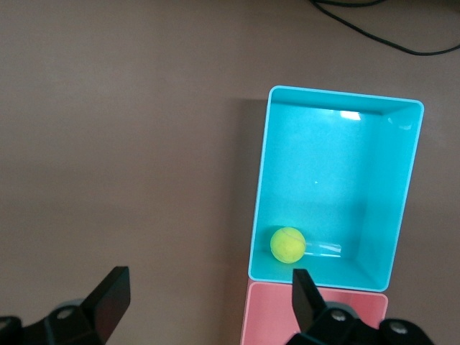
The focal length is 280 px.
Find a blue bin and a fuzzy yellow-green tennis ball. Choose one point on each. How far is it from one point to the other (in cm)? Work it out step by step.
Blue bin: pixel (339, 149), depth ≈ 53.4 cm
Fuzzy yellow-green tennis ball: pixel (288, 244), depth ≈ 51.4 cm
Difference in the image plane ≈ 20.6 cm
Depth difference = 53.4 - 51.4 = 2.0 cm
Distance = √(difference in the image plane² + depth difference²) = √(20.6² + 2.0²) = 20.7 cm
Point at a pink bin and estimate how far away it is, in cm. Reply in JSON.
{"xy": [270, 323], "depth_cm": 58.5}
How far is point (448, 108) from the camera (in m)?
0.519
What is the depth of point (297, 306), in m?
0.134
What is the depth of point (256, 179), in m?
0.542
